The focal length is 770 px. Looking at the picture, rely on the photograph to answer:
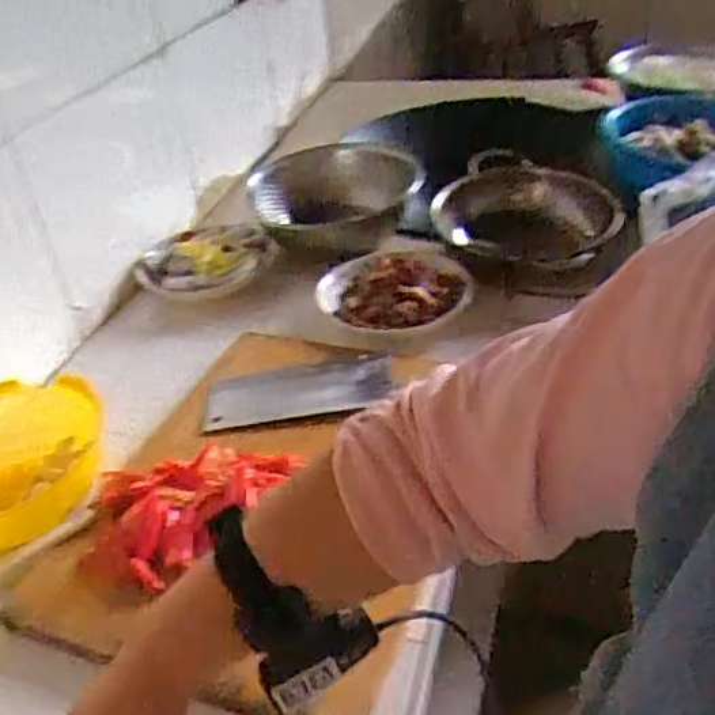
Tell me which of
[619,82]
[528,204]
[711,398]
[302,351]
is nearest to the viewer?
[711,398]

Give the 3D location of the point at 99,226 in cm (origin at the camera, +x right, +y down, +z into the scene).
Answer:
(-35.0, -17.8, 104.2)

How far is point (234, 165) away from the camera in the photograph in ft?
5.904

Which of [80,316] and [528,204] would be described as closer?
[80,316]

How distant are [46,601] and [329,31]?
1410mm

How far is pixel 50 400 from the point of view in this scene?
734 millimetres

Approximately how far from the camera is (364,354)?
0.807m

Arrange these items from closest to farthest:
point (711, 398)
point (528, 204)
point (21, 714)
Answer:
point (711, 398), point (21, 714), point (528, 204)

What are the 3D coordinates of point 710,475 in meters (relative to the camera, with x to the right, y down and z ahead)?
(0.110, 0.037, 0.239)

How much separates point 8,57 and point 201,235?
397 mm

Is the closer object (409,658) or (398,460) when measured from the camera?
(398,460)

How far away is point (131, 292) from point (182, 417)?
0.263 metres

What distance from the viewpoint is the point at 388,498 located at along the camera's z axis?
1.262ft

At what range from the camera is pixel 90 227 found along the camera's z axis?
40.30 inches

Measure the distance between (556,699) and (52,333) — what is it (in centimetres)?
83.5

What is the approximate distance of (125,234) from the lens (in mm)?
1075

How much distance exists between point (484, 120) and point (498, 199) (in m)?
0.492

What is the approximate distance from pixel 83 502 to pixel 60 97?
920 millimetres

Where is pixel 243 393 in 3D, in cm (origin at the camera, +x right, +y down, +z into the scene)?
(-11.4, 3.6, 77.0)

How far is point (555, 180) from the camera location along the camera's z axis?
1014 mm

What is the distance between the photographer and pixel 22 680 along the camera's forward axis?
21.85 inches

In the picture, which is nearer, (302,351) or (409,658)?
(409,658)

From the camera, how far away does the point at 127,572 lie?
60.1 cm
